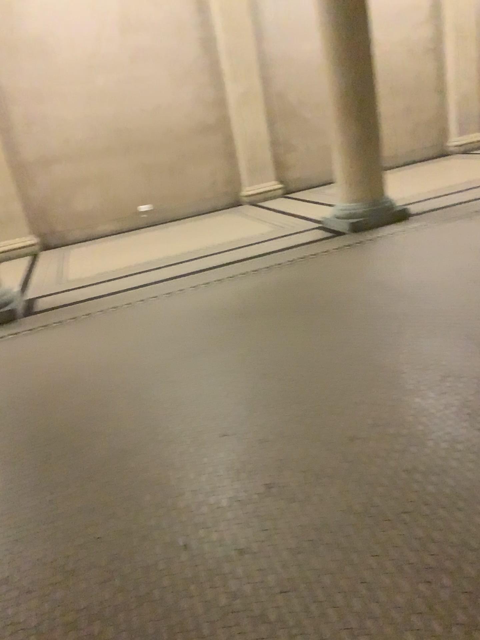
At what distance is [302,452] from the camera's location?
2283 mm

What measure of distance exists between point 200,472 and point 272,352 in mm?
1161

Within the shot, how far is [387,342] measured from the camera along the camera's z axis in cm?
310

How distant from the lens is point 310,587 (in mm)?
1634

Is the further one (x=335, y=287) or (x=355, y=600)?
(x=335, y=287)

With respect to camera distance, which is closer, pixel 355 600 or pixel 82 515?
pixel 355 600

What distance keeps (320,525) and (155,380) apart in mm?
1619

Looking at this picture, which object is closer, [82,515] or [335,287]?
[82,515]

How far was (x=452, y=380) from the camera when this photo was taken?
2602mm

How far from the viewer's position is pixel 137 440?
2.62m

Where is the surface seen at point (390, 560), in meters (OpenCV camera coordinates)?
(0.48, 0.78, 1.68)

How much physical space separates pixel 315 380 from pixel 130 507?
1.18 metres

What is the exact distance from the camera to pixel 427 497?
74.7 inches

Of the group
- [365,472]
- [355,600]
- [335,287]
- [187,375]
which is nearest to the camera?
[355,600]

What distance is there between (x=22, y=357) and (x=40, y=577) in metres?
2.43

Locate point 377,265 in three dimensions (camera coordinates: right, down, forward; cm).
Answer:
(119, -41, 455)

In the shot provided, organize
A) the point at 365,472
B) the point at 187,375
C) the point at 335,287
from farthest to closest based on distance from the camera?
1. the point at 335,287
2. the point at 187,375
3. the point at 365,472

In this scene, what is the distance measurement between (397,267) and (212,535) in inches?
121

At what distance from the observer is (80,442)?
2.70m

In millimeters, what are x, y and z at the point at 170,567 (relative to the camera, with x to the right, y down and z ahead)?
(-234, 866, 1812)

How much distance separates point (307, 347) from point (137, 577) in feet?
5.84

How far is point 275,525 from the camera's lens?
1.91 meters

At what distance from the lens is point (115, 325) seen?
4.38m
